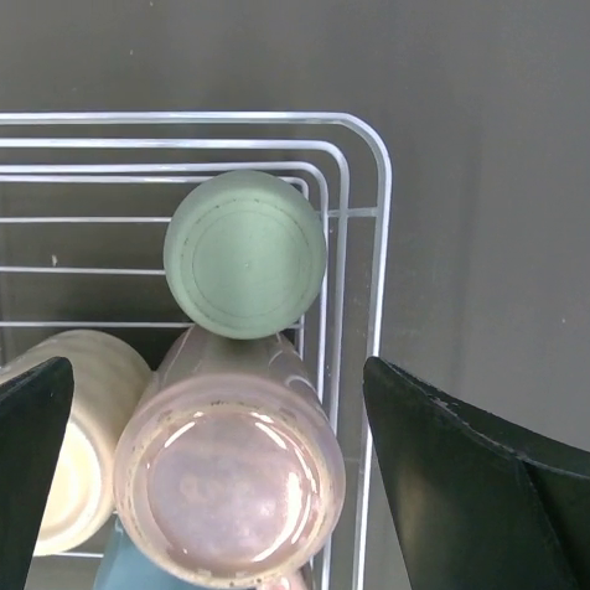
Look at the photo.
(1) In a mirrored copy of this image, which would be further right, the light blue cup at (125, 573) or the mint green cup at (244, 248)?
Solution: the light blue cup
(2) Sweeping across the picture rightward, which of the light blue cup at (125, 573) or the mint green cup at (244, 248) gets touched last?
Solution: the mint green cup
